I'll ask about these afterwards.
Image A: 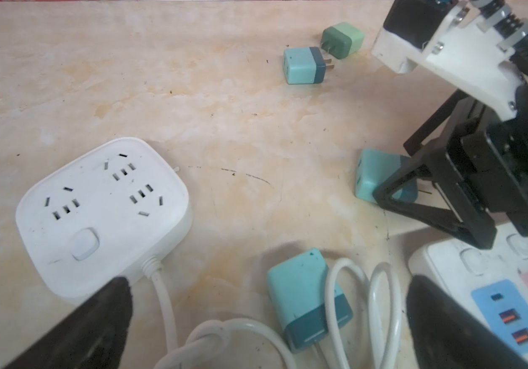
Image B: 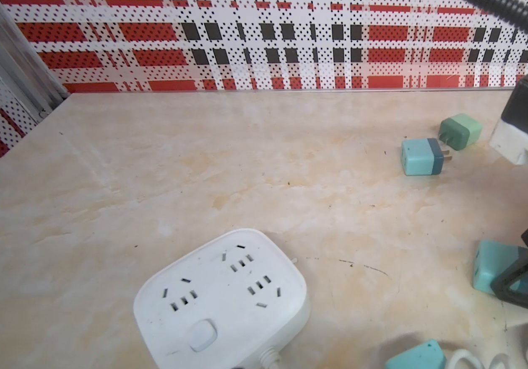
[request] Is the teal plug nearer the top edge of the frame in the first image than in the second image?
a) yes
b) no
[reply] a
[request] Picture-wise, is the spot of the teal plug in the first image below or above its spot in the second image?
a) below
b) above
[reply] b
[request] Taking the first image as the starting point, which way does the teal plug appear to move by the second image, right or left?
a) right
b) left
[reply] a
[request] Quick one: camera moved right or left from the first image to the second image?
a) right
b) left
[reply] b
